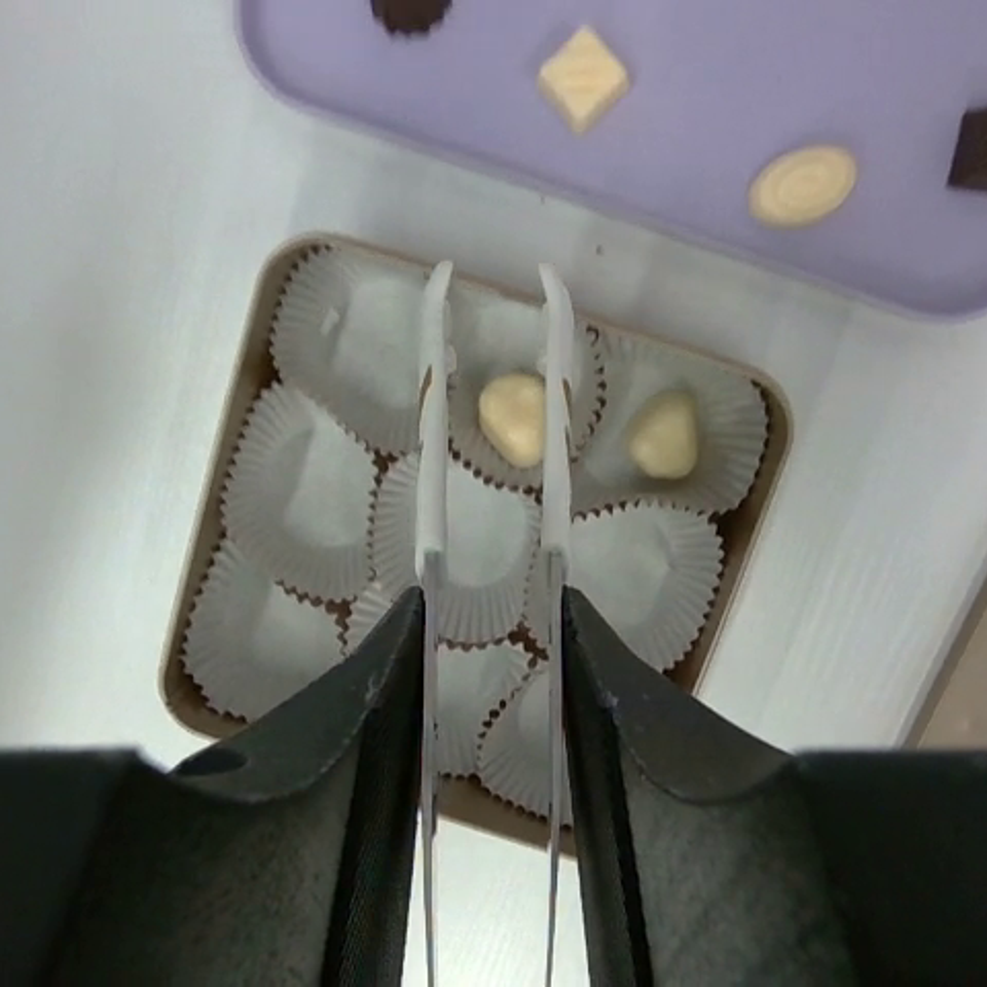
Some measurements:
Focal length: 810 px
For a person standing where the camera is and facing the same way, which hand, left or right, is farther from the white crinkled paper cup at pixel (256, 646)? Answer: right
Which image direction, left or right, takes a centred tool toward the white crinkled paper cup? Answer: left
